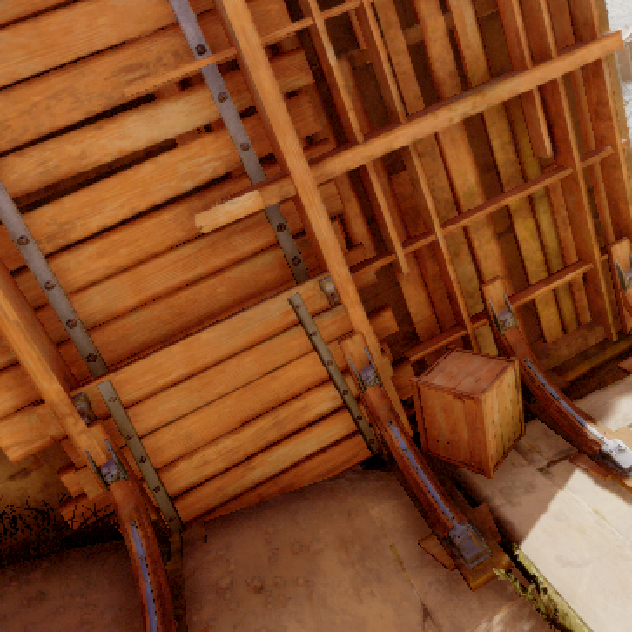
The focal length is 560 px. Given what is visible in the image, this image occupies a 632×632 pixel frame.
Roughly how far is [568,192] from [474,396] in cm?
205

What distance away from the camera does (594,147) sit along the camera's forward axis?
458 cm

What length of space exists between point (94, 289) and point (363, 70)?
2461 mm

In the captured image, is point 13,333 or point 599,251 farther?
point 599,251

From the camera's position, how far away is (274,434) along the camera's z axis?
4250 mm

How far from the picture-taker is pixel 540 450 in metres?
4.26

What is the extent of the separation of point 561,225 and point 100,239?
3731mm

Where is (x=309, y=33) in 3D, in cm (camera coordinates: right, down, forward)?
(-5, -194, 364)

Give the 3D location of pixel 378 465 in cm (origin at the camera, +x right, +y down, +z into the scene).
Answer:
(50, 115, 450)

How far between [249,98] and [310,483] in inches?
114

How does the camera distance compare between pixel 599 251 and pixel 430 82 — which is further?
pixel 599 251

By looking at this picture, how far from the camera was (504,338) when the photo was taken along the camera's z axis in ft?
15.0

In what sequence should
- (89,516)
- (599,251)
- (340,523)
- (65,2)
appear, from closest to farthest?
(65,2), (340,523), (89,516), (599,251)

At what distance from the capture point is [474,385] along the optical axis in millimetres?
3951

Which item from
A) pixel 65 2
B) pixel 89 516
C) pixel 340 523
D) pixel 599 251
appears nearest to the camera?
pixel 65 2

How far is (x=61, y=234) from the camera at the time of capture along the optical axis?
3.62 meters

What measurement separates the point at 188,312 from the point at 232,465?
3.91 ft

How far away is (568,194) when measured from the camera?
457 cm

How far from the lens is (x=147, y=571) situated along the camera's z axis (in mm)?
3705

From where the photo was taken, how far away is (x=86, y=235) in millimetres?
3666

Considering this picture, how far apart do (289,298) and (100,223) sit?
4.45 feet

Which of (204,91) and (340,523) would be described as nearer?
(204,91)

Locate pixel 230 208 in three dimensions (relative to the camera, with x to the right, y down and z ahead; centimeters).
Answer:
(-56, -73, 365)
